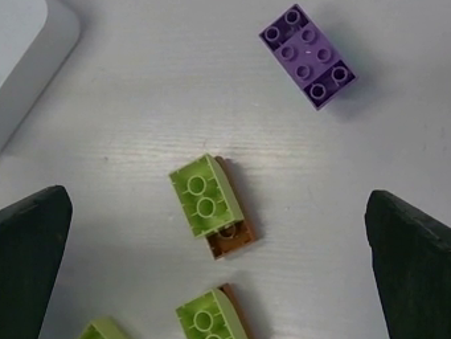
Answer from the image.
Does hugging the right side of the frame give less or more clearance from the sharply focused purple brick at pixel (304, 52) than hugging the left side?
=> less
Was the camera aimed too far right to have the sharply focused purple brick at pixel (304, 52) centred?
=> no
